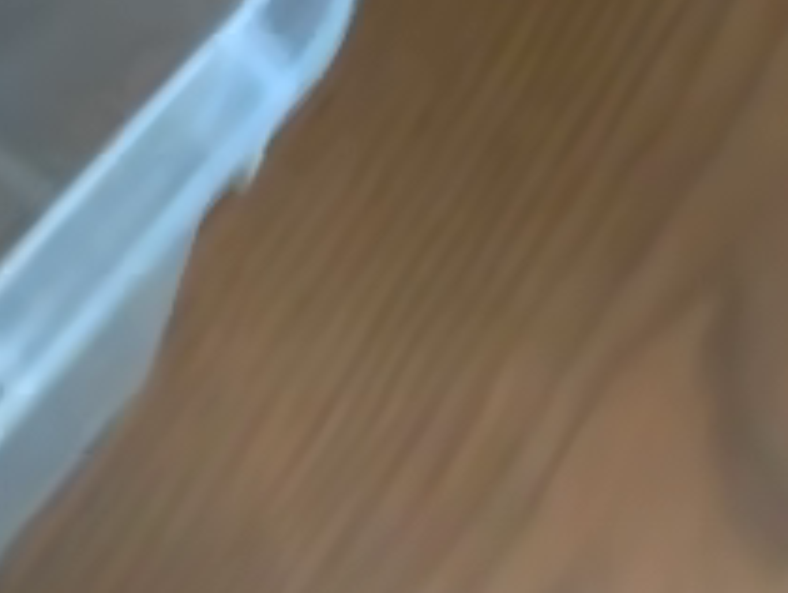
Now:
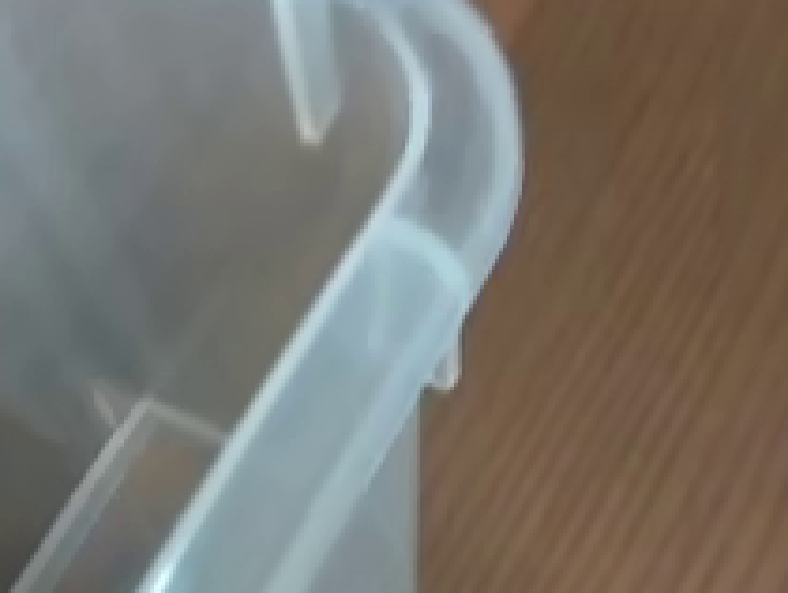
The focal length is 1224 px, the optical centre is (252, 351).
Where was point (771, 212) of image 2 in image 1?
out of view
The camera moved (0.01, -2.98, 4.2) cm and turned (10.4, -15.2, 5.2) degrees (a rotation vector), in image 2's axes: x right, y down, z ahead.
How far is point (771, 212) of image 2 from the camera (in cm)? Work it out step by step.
Same point in image 1: out of view, so can't triangulate
Depth: about 25.5 cm
